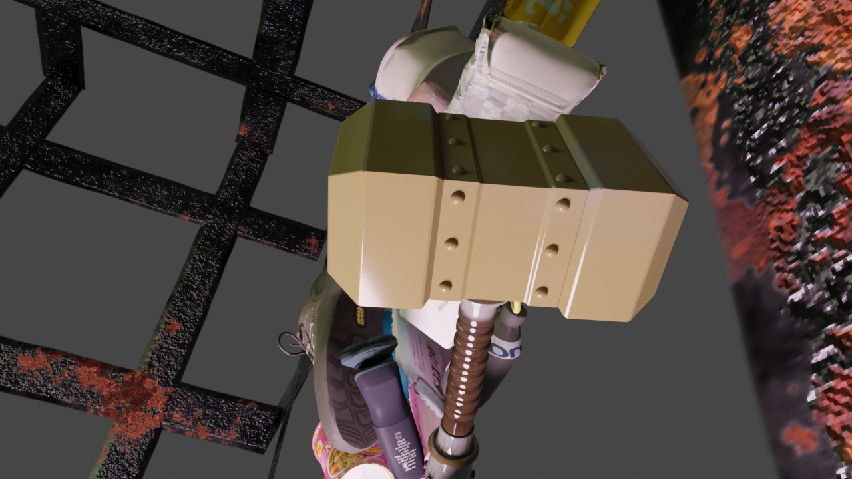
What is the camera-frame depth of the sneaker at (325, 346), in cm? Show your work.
Opposite edges: (337, 283), (328, 441)
True span parallel to the image plane ≈ 18.1 cm
Apparent span = √((337 - 328)² + (441 - 283)²) = 158 px
Focal length ≈ 610 px
Depth = focal length × true span / apparent span = 610 × 18.1 / 158 = 69.9 cm
